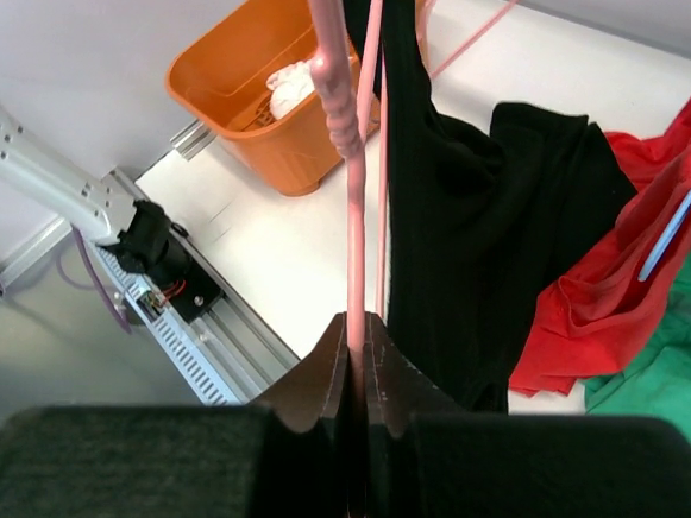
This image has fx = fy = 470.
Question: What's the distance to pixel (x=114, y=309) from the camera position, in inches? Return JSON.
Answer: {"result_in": 28.8}

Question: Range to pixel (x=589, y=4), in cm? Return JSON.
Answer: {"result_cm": 74.7}

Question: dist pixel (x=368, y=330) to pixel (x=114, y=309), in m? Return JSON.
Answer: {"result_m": 0.713}

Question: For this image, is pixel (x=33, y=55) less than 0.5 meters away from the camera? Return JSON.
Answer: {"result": false}

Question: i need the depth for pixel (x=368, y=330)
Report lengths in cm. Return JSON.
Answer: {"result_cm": 12.1}

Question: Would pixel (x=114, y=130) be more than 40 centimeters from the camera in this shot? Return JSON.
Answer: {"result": true}

